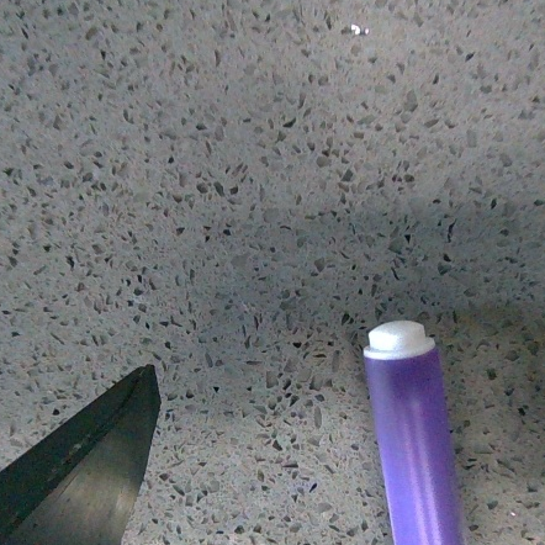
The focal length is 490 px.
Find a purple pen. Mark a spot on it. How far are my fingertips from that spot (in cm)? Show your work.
Where the fingertips would meet: at (348, 387), depth ≈ 10.2 cm
Purple pen: at (400, 356), depth ≈ 10.0 cm
Forward = object depth − fingertip depth = 10.0 − 10.2 = -0.2 cm
Right of the fingertips ≈ 1.0 cm
Down from the fingertips ≈ -0.6 cm
Distance = √(forward² + right² + down²) = √((-0.2)² + 1.0² + (-0.6)²) = 1.2 cm
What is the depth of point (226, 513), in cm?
11.5
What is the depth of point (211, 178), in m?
0.111
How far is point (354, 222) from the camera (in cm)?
10.9
